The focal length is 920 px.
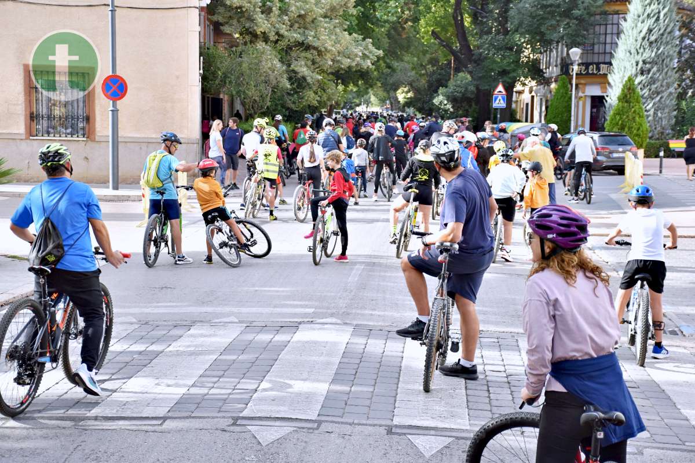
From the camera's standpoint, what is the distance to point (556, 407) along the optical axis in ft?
12.4

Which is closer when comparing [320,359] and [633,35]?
[320,359]

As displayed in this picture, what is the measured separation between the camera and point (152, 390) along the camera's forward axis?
6520 mm

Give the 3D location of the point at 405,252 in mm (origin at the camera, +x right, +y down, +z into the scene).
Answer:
(881, 311, 13914)

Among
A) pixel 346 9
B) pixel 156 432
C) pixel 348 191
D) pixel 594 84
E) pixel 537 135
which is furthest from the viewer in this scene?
pixel 594 84

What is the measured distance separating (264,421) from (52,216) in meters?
1.94

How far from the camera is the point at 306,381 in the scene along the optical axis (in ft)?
22.2

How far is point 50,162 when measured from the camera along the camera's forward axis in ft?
20.0

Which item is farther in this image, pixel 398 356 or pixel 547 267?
pixel 398 356

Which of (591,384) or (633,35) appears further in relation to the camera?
(633,35)

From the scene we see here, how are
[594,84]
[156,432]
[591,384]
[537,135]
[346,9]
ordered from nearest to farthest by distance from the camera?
[591,384] → [156,432] → [537,135] → [346,9] → [594,84]

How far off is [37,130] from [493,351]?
19.0m

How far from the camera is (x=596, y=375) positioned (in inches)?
148

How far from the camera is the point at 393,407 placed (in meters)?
6.23

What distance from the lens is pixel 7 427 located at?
5664 millimetres

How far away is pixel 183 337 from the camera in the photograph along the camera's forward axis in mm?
8227

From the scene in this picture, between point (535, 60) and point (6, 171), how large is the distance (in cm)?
4163

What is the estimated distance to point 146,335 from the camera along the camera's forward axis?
8359 mm

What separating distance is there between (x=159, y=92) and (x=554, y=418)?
21.7 metres

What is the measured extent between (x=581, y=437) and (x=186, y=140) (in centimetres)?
2147

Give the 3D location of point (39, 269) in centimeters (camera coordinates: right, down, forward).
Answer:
(-201, 25, 598)

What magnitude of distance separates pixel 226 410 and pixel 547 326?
2.93 meters

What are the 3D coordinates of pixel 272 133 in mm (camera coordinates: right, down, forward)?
(-1381, -1808, 16938)
